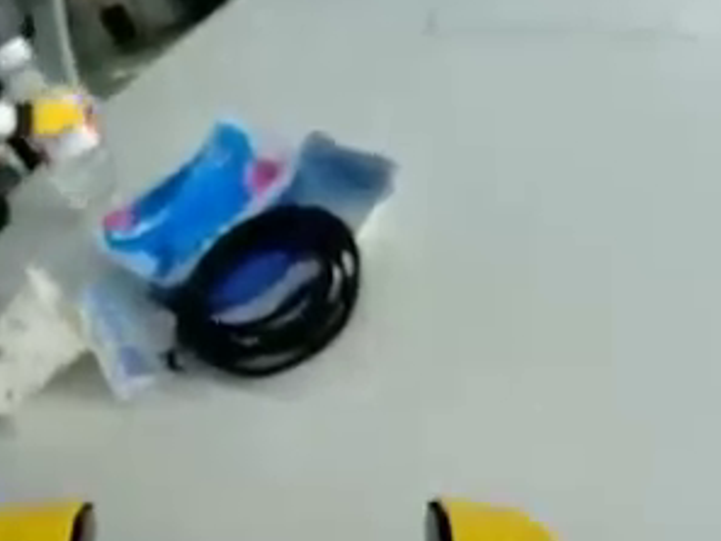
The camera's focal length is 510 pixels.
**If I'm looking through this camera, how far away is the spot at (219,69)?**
59.0 cm

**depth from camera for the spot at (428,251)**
28.9 cm

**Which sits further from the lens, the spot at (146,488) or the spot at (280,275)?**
the spot at (280,275)

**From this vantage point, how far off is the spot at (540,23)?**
45.8 cm

